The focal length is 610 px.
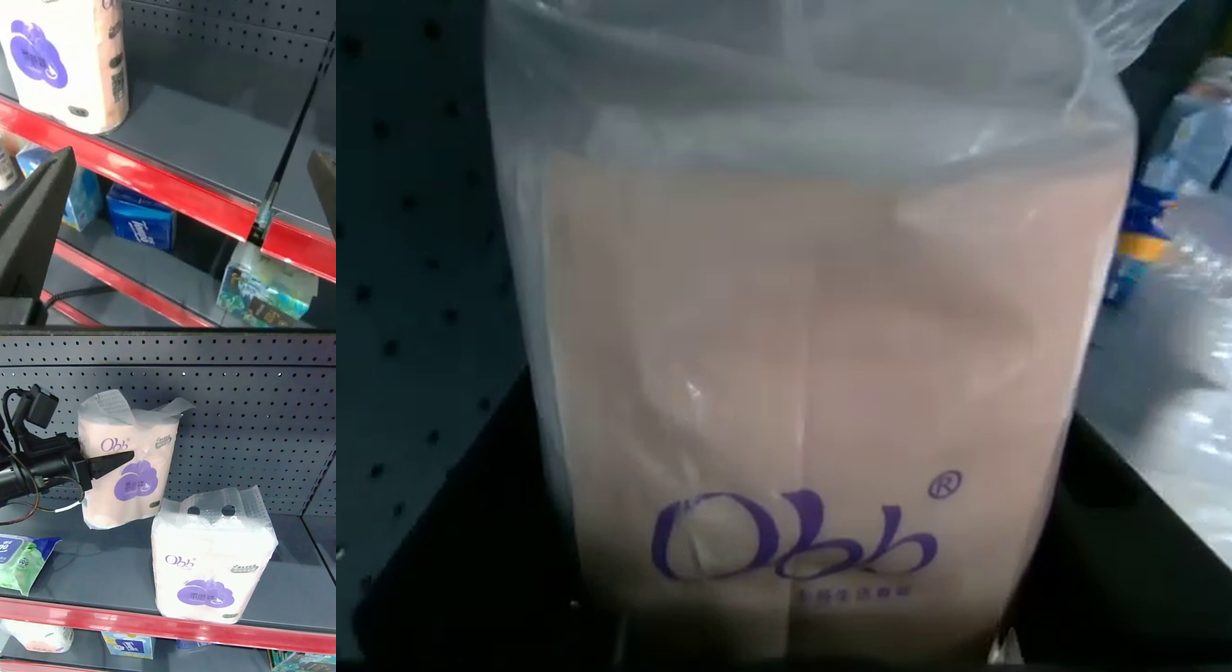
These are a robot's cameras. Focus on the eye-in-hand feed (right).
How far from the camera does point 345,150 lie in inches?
7.52

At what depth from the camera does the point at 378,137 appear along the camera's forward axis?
19.8 cm

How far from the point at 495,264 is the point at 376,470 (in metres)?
0.101

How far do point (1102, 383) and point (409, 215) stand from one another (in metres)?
0.475

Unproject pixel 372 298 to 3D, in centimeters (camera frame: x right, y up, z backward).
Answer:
(-15.2, 1.4, -21.5)

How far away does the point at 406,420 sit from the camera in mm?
245

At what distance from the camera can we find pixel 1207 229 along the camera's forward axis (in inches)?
24.79

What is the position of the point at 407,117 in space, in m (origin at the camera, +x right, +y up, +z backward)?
(-0.130, 0.075, -0.203)

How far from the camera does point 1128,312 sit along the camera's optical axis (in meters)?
0.584

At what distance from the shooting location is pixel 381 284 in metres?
0.217

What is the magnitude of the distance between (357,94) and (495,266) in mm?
82

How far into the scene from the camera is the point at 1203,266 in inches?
22.93

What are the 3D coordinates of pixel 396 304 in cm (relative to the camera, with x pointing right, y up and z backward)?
(-14.8, 1.2, -22.3)

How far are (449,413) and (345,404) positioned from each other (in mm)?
44

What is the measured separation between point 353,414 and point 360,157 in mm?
99

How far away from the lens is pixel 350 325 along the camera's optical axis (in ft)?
0.696

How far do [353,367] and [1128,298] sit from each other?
607 millimetres

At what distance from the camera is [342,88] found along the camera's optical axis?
0.184 metres
